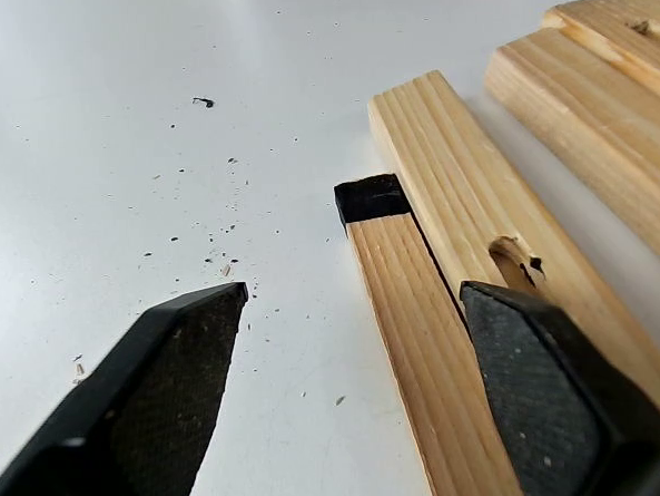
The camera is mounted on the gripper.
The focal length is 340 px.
distance the surface at (560, 138) and the surface at (574, 213)
I need it in mm.
33 mm.
distance the surface at (504, 370) and the surface at (614, 80)
I need it in mm.
136 mm.
distance the surface at (587, 226) and the surface at (394, 334)
I need it in mm.
83 mm.
Please report the distance between the lens and the surface at (574, 213). I need it in mm.
124 mm.
What distance separates the surface at (384, 250) from the camera? I need it in mm.
121 mm.
closer one? the surface at (394, 334) / the surface at (614, 80)
The surface at (394, 334).
Depth of the surface at (504, 370) from the viewer? I need it in mm.
71 mm.
